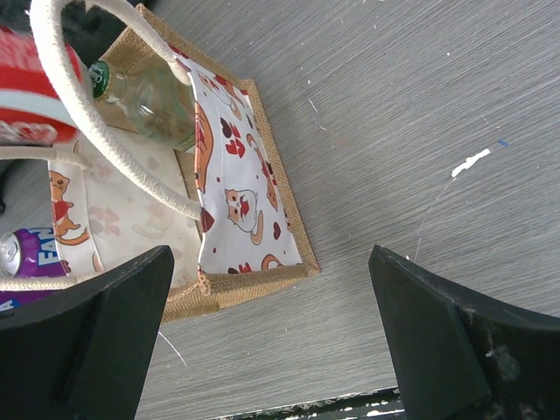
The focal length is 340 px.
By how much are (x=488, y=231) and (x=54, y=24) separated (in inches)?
11.31

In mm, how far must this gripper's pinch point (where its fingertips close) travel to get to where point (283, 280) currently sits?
120

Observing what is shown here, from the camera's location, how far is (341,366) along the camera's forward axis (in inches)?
12.20

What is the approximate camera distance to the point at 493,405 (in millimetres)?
71

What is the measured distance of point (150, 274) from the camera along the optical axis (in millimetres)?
124

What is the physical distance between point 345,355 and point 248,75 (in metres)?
0.304

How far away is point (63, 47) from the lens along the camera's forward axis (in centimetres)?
11.9

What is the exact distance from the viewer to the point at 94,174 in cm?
32.2

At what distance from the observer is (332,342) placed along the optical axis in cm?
31.5

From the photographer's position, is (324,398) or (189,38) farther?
(189,38)

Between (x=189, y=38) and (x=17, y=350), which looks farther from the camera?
(x=189, y=38)

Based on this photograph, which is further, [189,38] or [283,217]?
[189,38]

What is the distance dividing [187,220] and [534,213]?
0.322m

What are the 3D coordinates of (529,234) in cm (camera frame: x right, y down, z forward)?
(18.4, 1.4, 24.5)

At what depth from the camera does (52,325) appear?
7.0 cm

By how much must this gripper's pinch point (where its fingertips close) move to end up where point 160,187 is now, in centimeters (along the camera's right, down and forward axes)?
(-5.3, -3.0, 1.5)

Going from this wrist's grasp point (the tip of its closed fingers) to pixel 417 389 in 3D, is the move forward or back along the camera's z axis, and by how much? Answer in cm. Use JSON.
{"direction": "back", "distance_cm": 4.7}

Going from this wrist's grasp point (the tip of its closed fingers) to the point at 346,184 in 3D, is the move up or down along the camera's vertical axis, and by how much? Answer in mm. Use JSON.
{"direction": "up", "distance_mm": 45}

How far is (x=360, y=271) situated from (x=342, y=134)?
127mm

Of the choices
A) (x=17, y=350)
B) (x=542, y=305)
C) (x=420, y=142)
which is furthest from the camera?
(x=420, y=142)

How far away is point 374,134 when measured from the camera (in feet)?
1.003

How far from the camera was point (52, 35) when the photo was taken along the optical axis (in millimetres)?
117

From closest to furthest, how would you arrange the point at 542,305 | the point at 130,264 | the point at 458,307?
the point at 458,307 < the point at 130,264 < the point at 542,305

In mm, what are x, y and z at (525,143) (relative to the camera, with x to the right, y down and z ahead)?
(183, -52, 249)

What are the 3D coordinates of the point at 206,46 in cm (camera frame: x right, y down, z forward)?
(-8.3, -20.2, 41.2)

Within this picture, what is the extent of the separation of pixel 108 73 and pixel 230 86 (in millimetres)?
124

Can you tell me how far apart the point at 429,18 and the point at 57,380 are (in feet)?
1.122
